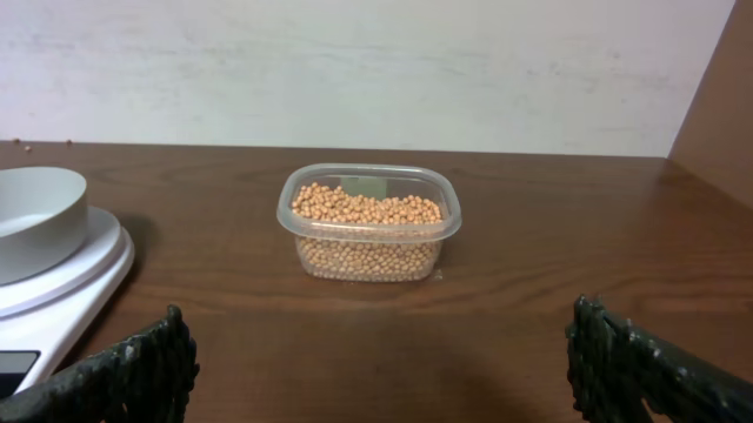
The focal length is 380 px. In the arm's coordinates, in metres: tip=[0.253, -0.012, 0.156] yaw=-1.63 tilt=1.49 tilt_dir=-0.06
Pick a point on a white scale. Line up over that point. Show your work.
White scale: at (53, 301)
Where the gripper would land: below the image
Offset right in the image ≈ -0.235 m
Offset up in the image ≈ 0.143 m
Image right, in the arm's axes = (cos(yaw), sin(yaw)) = (cos(-1.63), sin(-1.63)) = (-0.059, -0.998)
Image up, in the arm's axes = (-sin(yaw), cos(yaw)) = (0.998, -0.059)
Move = offset right * image right + offset up * image up = -0.235 * (-0.059, -0.998) + 0.143 * (0.998, -0.059) = (0.157, 0.226) m
New position = tip + move = (0.253, -0.012) + (0.157, 0.226) = (0.410, 0.214) m
Distance to move = sqrt(0.157^2 + 0.226^2) = 0.275 m
Lined up already (within 0.02 m)? 0.275 >= 0.02, so no
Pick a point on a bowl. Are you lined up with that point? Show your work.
Bowl: at (42, 192)
Where the gripper would land: below the image
Offset right in the image ≈ -0.291 m
Offset up in the image ≈ 0.229 m
Image right, in the arm's axes = (cos(yaw), sin(yaw)) = (cos(-1.63), sin(-1.63)) = (-0.059, -0.998)
Image up, in the arm's axes = (-sin(yaw), cos(yaw)) = (0.998, -0.059)
Move = offset right * image right + offset up * image up = -0.291 * (-0.059, -0.998) + 0.229 * (0.998, -0.059) = (0.246, 0.277) m
New position = tip + move = (0.253, -0.012) + (0.246, 0.277) = (0.499, 0.265) m
Distance to move = sqrt(0.246^2 + 0.277^2) = 0.370 m
Lined up (within 0.02 m)? 0.370 >= 0.02, so no
